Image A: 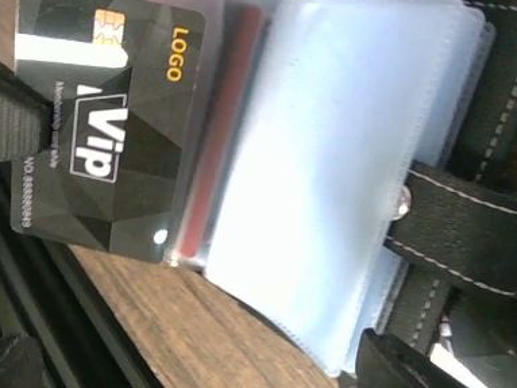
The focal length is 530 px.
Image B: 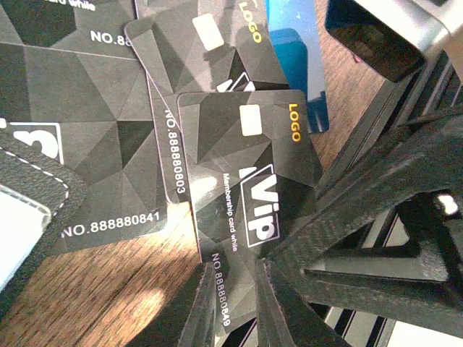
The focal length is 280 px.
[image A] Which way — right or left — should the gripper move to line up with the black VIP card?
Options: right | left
left
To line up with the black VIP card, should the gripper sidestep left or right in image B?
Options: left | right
left
